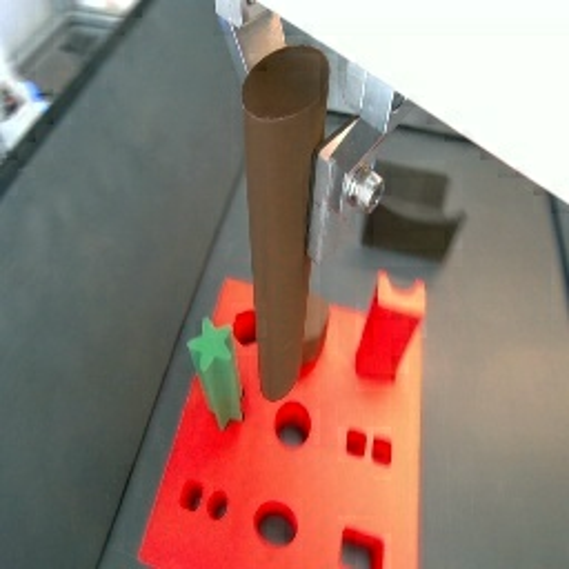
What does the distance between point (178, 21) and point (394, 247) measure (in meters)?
0.41

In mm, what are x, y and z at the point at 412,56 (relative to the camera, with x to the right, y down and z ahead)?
(30, -38, 77)

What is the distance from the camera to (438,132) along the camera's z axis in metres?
0.61

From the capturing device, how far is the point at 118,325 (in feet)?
1.25

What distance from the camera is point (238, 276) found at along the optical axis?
0.48 m

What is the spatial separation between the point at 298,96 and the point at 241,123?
0.52 m

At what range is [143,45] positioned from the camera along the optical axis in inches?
18.43

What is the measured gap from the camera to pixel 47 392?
12.63 inches

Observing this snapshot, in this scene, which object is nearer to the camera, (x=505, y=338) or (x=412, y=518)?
(x=412, y=518)

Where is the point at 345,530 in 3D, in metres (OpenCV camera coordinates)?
(0.060, 0.162, 0.308)

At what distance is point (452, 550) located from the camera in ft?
1.10

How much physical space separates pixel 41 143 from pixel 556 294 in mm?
644

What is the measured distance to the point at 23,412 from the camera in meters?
0.30

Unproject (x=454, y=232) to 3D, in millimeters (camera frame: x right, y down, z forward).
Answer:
(230, -53, 451)

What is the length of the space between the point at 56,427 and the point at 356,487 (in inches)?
11.03

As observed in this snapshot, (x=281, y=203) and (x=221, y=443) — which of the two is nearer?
(x=281, y=203)

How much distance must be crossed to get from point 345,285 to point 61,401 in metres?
0.34

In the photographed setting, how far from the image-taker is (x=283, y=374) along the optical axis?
197mm

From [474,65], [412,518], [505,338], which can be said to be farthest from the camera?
[505,338]

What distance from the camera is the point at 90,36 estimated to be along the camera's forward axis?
88.5cm

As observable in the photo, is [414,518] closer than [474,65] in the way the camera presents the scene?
No

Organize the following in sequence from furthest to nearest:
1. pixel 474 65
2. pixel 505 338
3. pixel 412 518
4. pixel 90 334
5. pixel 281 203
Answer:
pixel 505 338 > pixel 90 334 > pixel 412 518 > pixel 281 203 > pixel 474 65

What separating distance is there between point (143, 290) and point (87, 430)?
0.420ft
